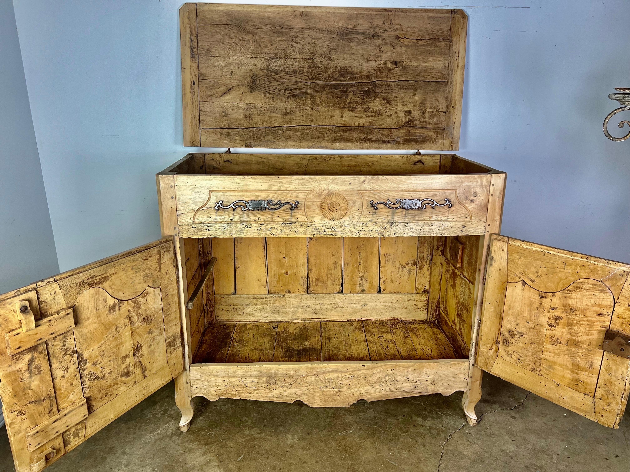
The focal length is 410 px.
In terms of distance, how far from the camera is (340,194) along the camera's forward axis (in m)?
1.42

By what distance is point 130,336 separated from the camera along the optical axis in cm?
131

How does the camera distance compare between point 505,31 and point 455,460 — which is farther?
point 505,31

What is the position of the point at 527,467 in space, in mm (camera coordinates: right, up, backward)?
(767, -835, -1482)

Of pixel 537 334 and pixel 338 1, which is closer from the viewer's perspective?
pixel 537 334

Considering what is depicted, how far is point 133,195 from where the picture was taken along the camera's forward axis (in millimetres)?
2047

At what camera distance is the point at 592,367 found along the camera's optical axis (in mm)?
1271

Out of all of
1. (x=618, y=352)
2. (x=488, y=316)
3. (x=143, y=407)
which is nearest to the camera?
(x=618, y=352)

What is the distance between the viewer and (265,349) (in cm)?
181

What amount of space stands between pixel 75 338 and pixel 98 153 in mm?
1148

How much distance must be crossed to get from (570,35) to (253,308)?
204 cm

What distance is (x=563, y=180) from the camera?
213 cm

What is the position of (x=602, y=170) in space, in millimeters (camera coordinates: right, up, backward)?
(1484, 339, -2125)

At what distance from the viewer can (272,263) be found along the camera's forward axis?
2068mm

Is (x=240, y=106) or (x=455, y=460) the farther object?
(x=240, y=106)

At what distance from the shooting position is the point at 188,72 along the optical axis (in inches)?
73.7

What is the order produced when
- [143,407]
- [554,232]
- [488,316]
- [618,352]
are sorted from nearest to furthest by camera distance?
[618,352], [488,316], [143,407], [554,232]

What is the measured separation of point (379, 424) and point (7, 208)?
5.87 ft

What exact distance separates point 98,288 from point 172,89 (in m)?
1.12

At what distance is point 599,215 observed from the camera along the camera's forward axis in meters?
2.18

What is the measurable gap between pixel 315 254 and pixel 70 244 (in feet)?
4.09

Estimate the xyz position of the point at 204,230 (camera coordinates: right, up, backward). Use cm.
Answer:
(-38, 2, -142)

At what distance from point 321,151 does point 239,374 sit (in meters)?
1.10
